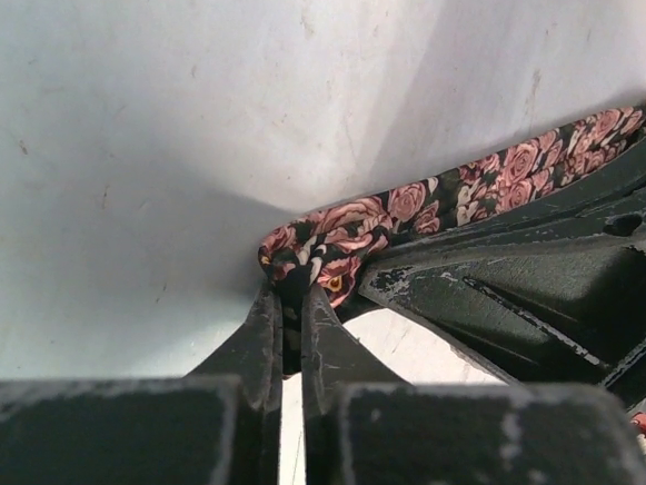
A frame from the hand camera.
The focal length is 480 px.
Estimate the camera's range to pixel <465, 336>.
A. 31.4 centimeters
B. 8.7 centimeters
C. 59.4 centimeters
D. 16.6 centimeters
=> D
What's the spatial distance between pixel <164, 314> and pixel <465, 336>?
A. 6.2 centimeters
B. 16.0 centimeters
C. 25.8 centimeters
D. 10.0 centimeters
=> D
How far into the scene is pixel <204, 185>, counting from the camera?
A. 33.5 centimeters
B. 54.8 centimeters
C. 20.4 centimeters
D. 12.5 centimeters
=> D
I wonder if pixel <393, 396> is further away from the camera than pixel <431, 0>.
A. No
B. Yes
=> A
Can you see whether pixel <161, 216> or pixel <349, 132> is farther from the camera?
A. pixel <161, 216>
B. pixel <349, 132>
=> B
Give me the range from the camera to pixel <164, 314>.
A. 6.2 centimeters
B. 4.3 centimeters
C. 12.7 centimeters
D. 8.9 centimeters
=> C
